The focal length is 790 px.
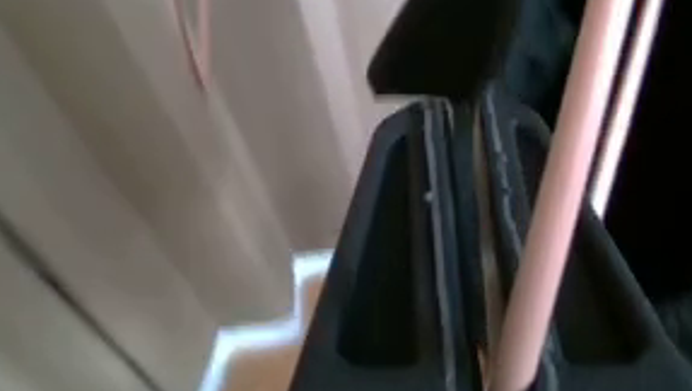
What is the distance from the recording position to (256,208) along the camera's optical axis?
1157 millimetres

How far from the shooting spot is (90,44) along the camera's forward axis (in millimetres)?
796

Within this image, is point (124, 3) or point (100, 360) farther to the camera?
point (100, 360)

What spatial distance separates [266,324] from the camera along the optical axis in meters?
1.328

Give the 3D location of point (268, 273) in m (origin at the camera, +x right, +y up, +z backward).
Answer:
(-0.117, -0.117, -1.229)

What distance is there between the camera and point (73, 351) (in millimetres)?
989

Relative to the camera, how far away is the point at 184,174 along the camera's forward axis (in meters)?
0.989

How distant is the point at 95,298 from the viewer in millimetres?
970

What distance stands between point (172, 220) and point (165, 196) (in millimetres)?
52

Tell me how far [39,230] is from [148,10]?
0.257 m

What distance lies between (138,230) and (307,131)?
266mm

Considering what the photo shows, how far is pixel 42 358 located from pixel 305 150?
43.5 cm

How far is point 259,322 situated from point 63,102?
0.588m

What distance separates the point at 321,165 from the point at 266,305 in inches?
9.94

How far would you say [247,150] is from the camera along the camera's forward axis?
3.636 ft

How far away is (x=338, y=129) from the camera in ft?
3.707

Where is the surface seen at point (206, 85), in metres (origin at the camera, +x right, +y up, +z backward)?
(-0.168, 0.134, -0.961)

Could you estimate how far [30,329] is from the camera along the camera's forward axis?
3.052 ft

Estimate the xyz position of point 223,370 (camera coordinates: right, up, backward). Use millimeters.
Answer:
(-202, -286, -1337)

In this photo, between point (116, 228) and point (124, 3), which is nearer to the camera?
point (124, 3)
